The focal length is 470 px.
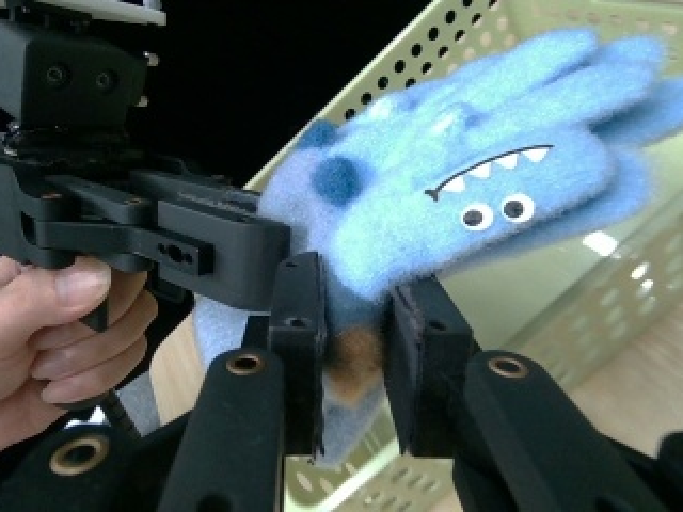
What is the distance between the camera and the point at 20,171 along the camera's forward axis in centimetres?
13.4

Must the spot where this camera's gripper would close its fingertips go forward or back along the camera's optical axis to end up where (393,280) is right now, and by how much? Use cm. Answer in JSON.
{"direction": "back", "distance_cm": 2.4}

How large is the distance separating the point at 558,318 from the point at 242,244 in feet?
0.370

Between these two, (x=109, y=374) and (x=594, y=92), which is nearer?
(x=594, y=92)

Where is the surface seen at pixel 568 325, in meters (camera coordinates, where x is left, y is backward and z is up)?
(-0.081, -0.174, -0.025)

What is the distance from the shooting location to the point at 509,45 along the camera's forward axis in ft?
1.123

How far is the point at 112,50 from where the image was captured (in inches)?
6.92

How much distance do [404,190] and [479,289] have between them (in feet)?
0.647

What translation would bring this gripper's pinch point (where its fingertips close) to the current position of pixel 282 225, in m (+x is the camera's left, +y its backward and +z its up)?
(0.015, -0.008, 0.015)

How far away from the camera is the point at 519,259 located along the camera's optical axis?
27.0cm

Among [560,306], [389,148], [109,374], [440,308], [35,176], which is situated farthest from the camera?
[109,374]

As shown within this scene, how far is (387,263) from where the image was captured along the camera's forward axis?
8.9 centimetres

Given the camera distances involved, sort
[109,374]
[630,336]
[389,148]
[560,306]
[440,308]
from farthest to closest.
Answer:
1. [630,336]
2. [109,374]
3. [560,306]
4. [389,148]
5. [440,308]

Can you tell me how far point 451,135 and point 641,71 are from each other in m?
0.033

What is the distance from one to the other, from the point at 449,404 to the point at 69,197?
0.384ft

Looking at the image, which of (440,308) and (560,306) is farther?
(560,306)

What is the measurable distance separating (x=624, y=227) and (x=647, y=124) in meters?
0.183

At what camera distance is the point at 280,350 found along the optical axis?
7.0 cm

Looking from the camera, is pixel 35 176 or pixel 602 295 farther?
pixel 602 295

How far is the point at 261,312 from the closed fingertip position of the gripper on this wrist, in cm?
2.3

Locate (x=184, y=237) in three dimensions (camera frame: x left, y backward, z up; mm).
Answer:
(43, -123, 5)

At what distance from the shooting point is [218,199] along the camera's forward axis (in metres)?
0.157

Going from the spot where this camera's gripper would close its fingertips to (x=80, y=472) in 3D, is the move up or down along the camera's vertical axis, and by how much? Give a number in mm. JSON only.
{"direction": "down", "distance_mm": 17}

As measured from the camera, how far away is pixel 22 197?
0.126 m

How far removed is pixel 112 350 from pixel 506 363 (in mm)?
164

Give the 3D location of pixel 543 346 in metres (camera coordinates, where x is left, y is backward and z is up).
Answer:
(-0.072, -0.173, -0.033)

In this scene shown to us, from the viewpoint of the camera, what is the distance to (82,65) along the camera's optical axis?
0.548ft
